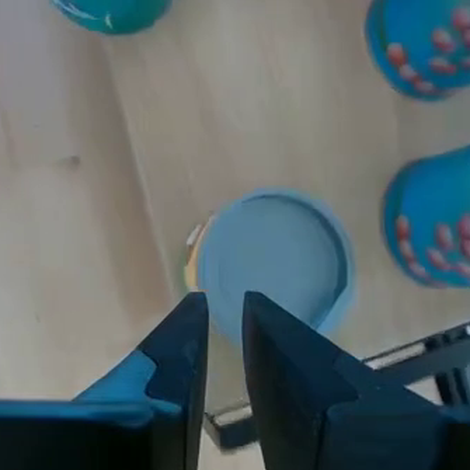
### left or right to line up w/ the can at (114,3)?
Left

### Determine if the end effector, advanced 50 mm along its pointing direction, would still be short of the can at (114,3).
Yes

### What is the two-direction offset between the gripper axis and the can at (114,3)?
37 mm to the left; 80 mm up

